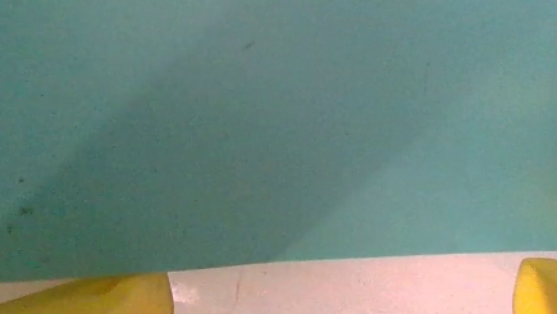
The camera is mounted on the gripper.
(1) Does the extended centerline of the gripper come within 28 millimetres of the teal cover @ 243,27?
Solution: no
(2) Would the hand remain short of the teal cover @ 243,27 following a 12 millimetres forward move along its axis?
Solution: yes
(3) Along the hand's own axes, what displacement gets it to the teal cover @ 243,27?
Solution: 20 millimetres to the left, 40 millimetres up and 29 millimetres forward
